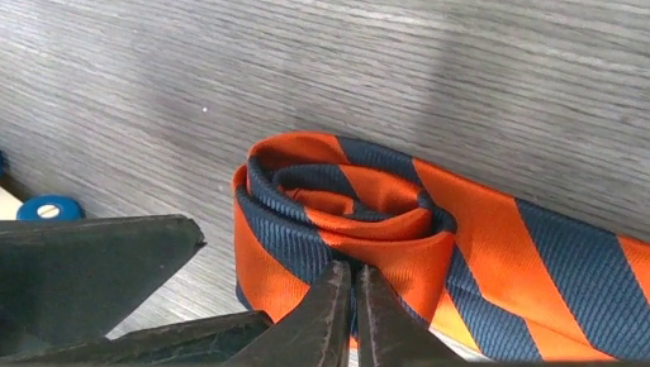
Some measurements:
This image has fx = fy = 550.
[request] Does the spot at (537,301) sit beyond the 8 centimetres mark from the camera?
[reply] Yes
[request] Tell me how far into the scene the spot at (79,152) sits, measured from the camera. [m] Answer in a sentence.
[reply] The distance between the lens and the spot at (79,152) is 0.253 metres.
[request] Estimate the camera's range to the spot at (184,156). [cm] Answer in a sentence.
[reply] The depth of the spot at (184,156) is 21.1 centimetres.
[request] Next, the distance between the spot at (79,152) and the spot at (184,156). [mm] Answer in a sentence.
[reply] The Euclidean distance from the spot at (79,152) to the spot at (184,156) measures 71 millimetres.
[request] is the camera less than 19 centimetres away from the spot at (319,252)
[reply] Yes
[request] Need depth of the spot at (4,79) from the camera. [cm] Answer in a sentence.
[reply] Measured from the camera, the spot at (4,79) is 26.4 centimetres away.
